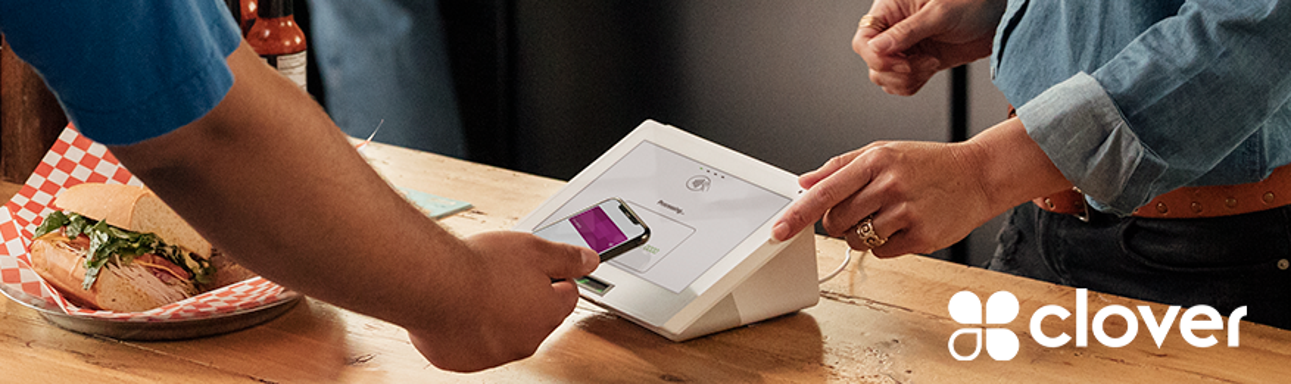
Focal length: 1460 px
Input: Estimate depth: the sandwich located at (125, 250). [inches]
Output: 43.9 inches
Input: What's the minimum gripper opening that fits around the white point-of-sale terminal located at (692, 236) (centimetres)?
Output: 21.0 centimetres
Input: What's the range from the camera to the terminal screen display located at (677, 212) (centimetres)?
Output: 116.6 centimetres
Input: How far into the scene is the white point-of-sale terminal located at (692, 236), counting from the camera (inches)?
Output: 44.9 inches
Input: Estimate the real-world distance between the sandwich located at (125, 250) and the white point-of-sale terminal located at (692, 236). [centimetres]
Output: 43.4 centimetres
